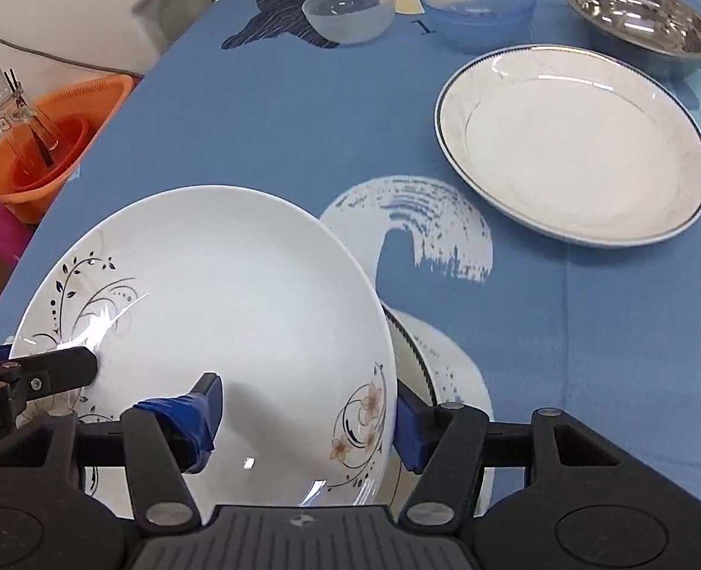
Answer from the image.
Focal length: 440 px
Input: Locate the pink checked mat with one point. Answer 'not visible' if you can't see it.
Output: not visible
